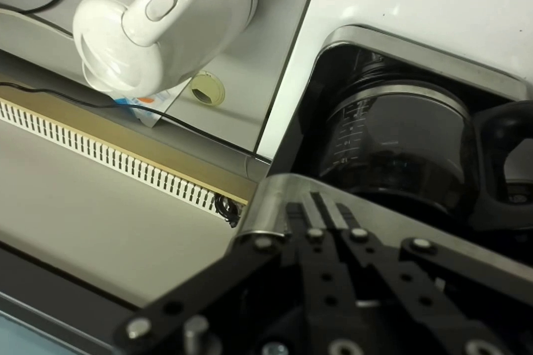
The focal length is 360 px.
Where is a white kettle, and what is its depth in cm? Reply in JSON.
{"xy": [145, 36], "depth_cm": 33.9}
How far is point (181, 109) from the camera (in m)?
0.688
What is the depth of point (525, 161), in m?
0.363
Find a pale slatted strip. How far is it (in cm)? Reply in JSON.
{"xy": [89, 149], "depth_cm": 65.3}
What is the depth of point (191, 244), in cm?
59.3
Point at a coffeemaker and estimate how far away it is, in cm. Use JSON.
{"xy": [407, 119], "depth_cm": 27.5}
